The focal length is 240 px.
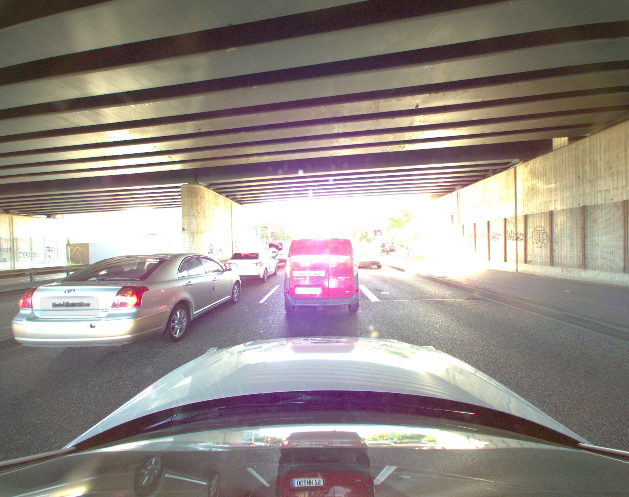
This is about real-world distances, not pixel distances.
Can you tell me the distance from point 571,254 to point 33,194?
27.7 meters

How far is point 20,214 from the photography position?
2279 centimetres

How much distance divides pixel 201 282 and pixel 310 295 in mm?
2229

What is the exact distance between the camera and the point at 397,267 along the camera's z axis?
591 inches

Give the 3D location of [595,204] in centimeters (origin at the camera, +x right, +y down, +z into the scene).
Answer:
(854, -129, 726)

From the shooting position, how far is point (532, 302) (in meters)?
5.62

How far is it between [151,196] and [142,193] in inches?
38.6

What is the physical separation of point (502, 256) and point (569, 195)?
3789 mm

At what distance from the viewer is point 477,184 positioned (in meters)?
12.7

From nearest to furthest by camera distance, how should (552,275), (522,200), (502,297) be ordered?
(502,297), (552,275), (522,200)

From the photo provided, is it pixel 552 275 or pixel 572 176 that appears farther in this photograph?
pixel 552 275

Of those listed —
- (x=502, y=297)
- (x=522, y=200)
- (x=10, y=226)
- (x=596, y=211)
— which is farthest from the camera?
(x=10, y=226)

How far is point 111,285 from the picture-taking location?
3200 millimetres

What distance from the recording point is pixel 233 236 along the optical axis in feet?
55.6

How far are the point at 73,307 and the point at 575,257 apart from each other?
1271 centimetres

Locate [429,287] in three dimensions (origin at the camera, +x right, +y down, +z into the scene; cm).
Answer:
(401, 143, 855)

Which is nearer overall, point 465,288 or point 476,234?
point 465,288

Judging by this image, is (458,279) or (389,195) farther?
(389,195)

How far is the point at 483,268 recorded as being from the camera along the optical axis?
11905 millimetres

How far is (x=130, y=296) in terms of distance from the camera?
3.15m

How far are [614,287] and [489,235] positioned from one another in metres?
5.77

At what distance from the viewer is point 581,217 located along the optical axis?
7624mm

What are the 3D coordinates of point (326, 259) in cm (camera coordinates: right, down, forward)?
(16, 27, 520)
